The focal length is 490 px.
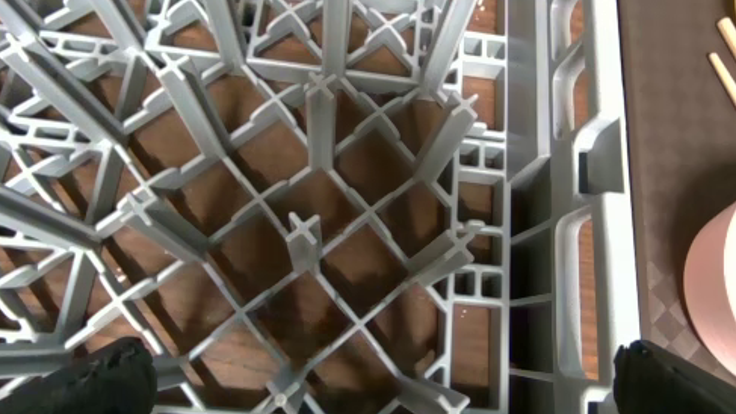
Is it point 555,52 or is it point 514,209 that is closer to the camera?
point 555,52

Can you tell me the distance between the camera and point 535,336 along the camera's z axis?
0.717 feet

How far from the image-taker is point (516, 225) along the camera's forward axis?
254 millimetres

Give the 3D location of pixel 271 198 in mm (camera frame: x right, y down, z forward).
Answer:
(-48, -4, 246)

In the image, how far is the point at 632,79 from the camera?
11.63 inches

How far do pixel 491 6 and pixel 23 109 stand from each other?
26.7 cm

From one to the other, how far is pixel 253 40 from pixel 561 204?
0.598ft

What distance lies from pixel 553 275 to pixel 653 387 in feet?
0.394

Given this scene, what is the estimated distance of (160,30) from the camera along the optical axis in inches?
10.39

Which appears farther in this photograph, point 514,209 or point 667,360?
point 514,209

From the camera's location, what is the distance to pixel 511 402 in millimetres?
230

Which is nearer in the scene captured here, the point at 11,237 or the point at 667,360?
the point at 667,360

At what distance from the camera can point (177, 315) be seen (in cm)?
24.1

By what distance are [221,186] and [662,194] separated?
247 millimetres

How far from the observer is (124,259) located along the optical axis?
0.245m

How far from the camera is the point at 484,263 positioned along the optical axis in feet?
0.836

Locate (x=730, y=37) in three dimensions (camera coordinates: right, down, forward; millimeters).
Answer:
(235, -110, 306)

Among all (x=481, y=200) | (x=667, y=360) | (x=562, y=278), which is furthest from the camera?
(x=481, y=200)

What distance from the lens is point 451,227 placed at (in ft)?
0.820

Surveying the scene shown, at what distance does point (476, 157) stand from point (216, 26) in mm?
147

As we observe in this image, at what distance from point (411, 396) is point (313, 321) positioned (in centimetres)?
6.5

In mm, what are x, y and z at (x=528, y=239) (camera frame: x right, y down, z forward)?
(76, 15, 232)

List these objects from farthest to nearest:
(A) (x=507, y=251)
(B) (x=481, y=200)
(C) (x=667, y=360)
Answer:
(B) (x=481, y=200), (A) (x=507, y=251), (C) (x=667, y=360)
